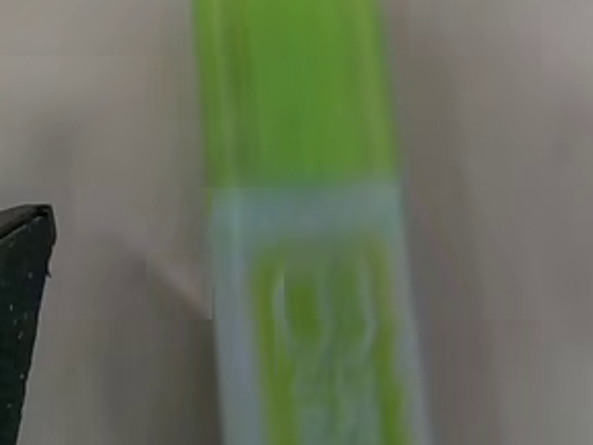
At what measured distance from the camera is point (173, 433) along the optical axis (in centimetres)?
11.0

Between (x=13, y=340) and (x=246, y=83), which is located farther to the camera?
(x=246, y=83)

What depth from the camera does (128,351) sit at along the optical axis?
0.366 feet

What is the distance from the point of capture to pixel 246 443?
10.1 cm

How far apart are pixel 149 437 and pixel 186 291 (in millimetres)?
20

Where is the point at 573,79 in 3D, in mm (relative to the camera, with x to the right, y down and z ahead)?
(44, -23, 130)

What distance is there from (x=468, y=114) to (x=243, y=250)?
4.4cm

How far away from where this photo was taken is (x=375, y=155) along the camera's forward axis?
0.365 feet

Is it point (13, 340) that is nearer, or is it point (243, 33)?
point (13, 340)

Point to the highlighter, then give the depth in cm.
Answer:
(309,338), 10.3 cm

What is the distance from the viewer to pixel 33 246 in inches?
3.63

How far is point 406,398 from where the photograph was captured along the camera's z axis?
0.10 metres

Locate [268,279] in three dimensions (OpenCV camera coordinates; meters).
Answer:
(-0.004, 0.007, 0.104)

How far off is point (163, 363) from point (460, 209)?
4.8 centimetres

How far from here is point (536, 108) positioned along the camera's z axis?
0.13 m

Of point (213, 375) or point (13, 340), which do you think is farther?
point (213, 375)

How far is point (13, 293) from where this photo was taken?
0.09 metres
